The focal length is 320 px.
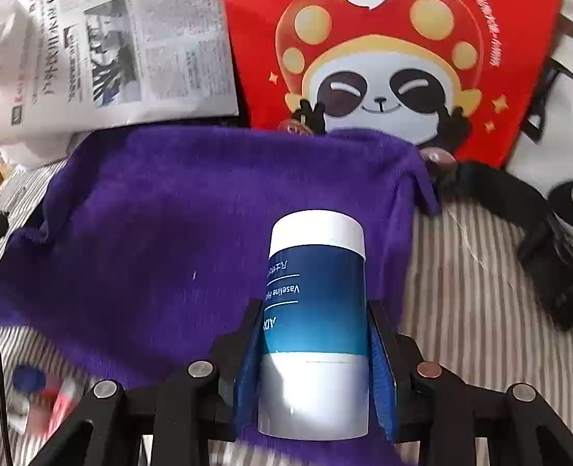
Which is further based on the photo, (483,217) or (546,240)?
(483,217)

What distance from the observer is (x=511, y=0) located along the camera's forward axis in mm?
120

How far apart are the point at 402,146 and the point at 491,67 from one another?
0.088m

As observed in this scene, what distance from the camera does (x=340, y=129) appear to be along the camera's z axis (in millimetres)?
238

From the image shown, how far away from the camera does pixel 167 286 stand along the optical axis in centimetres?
21.8

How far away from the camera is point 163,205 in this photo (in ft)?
0.869

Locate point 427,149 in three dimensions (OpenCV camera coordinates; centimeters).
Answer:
(11.1, -6.6, 23.1)

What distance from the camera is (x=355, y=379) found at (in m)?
0.085

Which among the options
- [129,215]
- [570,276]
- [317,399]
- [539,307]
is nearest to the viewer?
[317,399]

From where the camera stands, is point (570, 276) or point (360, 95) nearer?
point (570, 276)

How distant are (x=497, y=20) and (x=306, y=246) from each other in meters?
0.185

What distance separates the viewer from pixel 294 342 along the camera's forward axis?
89 mm

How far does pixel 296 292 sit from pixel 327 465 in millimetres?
107

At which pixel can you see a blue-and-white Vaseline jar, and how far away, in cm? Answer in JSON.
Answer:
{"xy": [316, 316], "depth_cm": 9.2}

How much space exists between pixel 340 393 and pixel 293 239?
0.166 ft

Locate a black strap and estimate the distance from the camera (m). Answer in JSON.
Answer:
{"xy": [549, 258], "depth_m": 0.162}

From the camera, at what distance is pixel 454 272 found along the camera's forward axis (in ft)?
0.657

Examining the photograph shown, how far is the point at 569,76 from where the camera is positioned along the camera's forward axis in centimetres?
13.4

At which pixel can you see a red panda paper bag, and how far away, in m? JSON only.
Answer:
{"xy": [387, 18], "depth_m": 0.163}

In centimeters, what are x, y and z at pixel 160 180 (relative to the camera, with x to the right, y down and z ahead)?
(-11.9, -4.9, 28.5)
